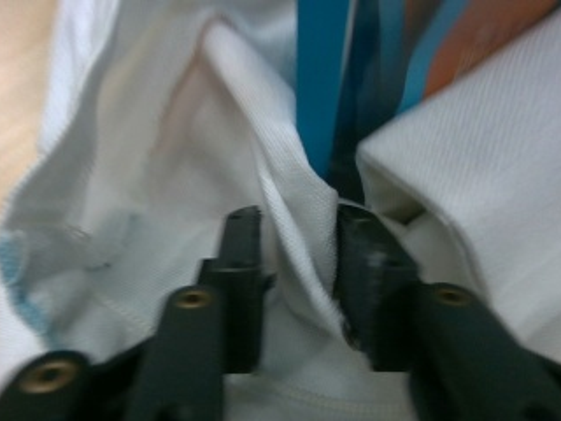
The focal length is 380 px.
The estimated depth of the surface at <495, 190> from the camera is 9 cm.
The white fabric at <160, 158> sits 14 cm from the camera.
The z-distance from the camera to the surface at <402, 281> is 7 cm.
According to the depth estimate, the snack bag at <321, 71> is 7 cm from the camera.
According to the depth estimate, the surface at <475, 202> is 9 cm from the camera.
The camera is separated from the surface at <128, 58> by 13 cm.
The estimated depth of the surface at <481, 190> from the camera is 9 cm.
